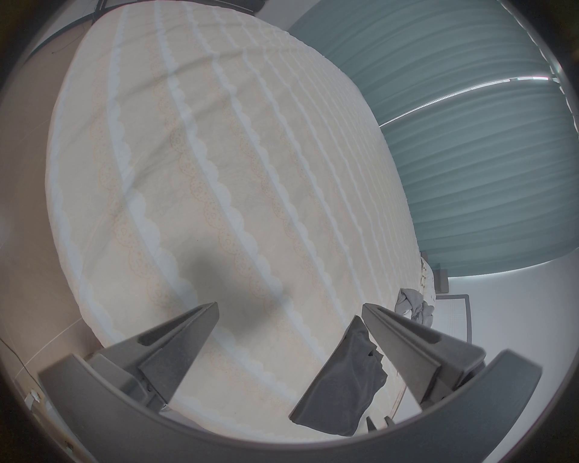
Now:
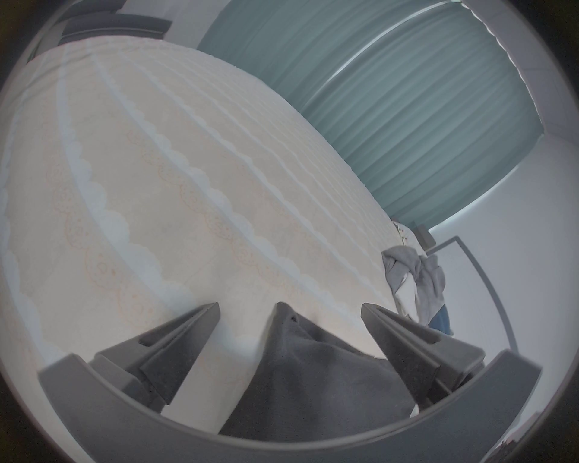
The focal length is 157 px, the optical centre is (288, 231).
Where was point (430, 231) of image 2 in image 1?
[449, 278]
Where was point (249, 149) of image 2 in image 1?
[361, 220]
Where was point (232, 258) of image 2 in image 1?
[350, 290]
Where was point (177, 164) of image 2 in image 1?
[340, 243]
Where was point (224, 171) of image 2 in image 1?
[353, 244]
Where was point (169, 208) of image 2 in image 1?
[339, 269]
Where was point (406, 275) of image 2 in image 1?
[408, 311]
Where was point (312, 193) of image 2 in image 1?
[379, 248]
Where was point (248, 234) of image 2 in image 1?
[355, 279]
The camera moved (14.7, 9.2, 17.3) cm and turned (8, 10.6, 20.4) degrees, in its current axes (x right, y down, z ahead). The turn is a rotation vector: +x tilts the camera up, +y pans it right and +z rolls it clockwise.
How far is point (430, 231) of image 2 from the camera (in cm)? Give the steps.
Match in image 1: (449, 278)
Lens distortion: too large to triangulate
Estimated depth: about 128.4 cm
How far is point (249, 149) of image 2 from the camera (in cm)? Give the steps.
Match in image 1: (361, 220)
Lens distortion: too large to triangulate
Estimated depth: about 20.0 cm
